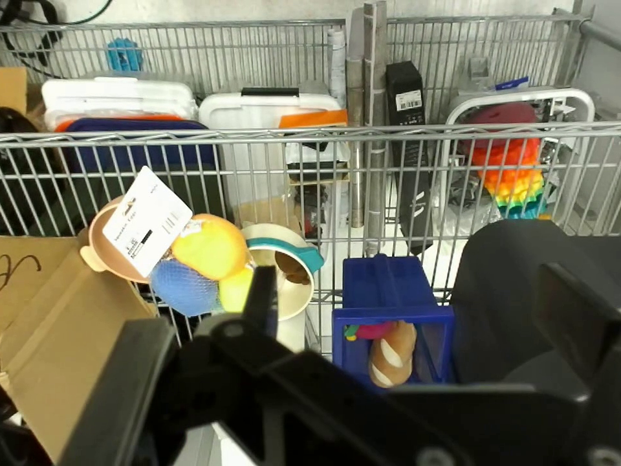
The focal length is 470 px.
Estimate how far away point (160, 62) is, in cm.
110.0
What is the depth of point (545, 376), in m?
0.423
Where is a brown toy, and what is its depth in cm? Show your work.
Pixel: (391, 350)
Edges: (370, 351), (411, 356)
Size in pixels = sqrt((411 - 370)^2 + (356 - 351)^2) = 41 px
Physical size: about 5.7 cm
Depth = focal length * physical size / size in pixels = 470 * 5.7 / 41 = 65.3 cm
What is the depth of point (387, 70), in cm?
101.4
